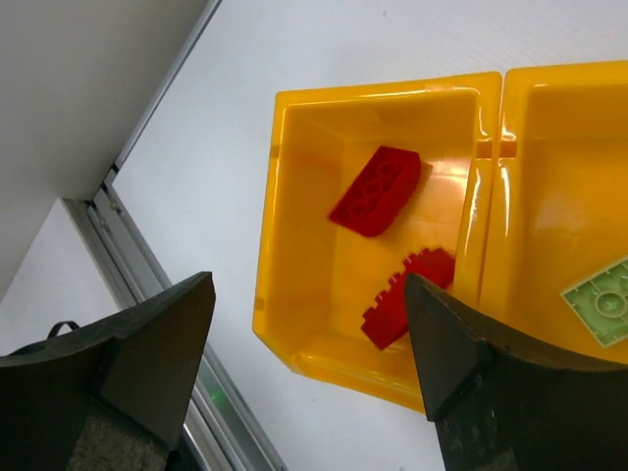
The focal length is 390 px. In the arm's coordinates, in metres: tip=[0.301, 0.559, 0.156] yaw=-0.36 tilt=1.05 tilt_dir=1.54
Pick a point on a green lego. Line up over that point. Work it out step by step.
Green lego: at (599, 299)
Spot straight below the gripper: (393, 277)
Offset right in the image: about 0.103 m
Offset up in the image: about -0.010 m
Image right, in the arm's axes = (cos(yaw), sin(yaw)) = (cos(-0.36), sin(-0.36)) = (0.936, -0.352)
Image up, in the arm's axes = (-sin(yaw), cos(yaw)) = (0.352, 0.936)
Move = offset right * image right + offset up * image up = 0.103 * (0.936, -0.352) + (-0.010) * (0.352, 0.936) = (0.093, -0.046) m
Goal = tip + move = (0.301, 0.559) + (0.093, -0.046) = (0.394, 0.513) m
Length of the move = sqrt(0.093^2 + (-0.046)^2) = 0.104 m
Lined up before moving (within 0.02 m)? 0.104 >= 0.02, so no
